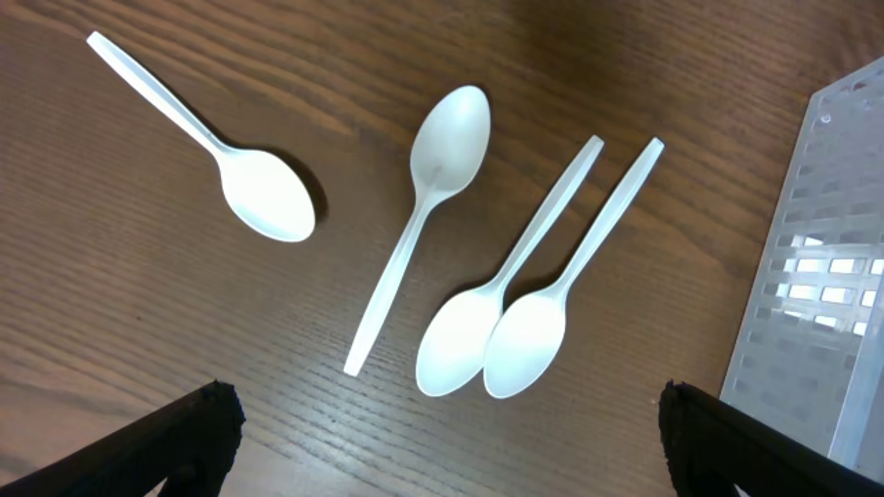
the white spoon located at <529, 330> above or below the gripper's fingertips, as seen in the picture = above
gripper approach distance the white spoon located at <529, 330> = 12.5 cm
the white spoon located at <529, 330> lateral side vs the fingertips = right
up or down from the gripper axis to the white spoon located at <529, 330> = down
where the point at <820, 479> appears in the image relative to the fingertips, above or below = below
